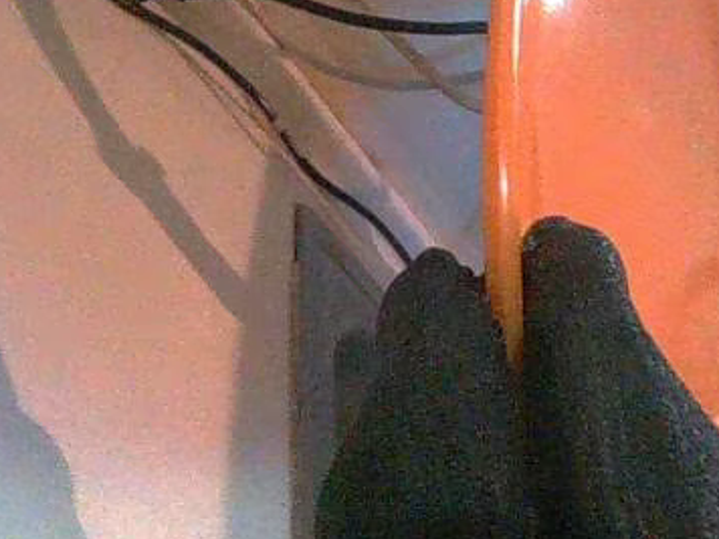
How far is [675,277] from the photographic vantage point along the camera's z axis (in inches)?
6.90

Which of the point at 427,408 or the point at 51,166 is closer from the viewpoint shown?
the point at 427,408

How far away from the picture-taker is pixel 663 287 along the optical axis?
171 millimetres

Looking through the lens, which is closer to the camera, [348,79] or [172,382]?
[172,382]

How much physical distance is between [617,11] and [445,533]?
121 millimetres

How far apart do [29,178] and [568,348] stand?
0.755 ft

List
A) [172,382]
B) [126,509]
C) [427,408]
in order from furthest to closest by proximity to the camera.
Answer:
[172,382]
[126,509]
[427,408]

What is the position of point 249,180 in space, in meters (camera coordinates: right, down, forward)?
(-0.057, -0.047, 0.442)

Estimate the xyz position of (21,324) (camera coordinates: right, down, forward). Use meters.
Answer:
(-0.087, 0.014, 0.221)

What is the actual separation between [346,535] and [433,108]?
49.2 cm

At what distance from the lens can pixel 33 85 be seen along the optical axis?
30.2 centimetres

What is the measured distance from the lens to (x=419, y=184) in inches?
22.44

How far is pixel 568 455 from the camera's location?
6.6cm

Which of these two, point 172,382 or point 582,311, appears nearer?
point 582,311

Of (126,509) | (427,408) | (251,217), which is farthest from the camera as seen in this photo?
(251,217)

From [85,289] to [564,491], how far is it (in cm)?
21.5

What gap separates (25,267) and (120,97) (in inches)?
5.63

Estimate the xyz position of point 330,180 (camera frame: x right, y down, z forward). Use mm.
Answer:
(-18, -58, 548)

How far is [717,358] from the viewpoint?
189mm

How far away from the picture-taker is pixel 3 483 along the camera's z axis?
0.187 metres

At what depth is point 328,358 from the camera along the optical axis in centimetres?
40.2

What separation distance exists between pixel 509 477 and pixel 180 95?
387mm

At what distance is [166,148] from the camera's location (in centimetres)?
37.1
